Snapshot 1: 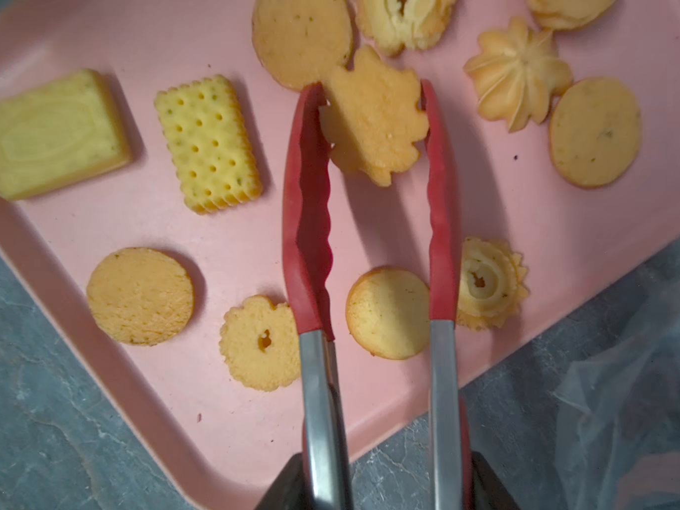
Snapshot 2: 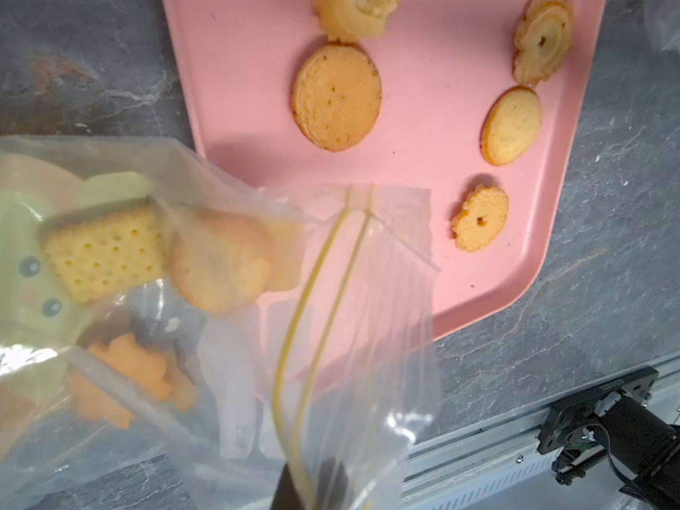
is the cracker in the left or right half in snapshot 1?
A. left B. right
B. right
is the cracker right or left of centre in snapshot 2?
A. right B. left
B. left
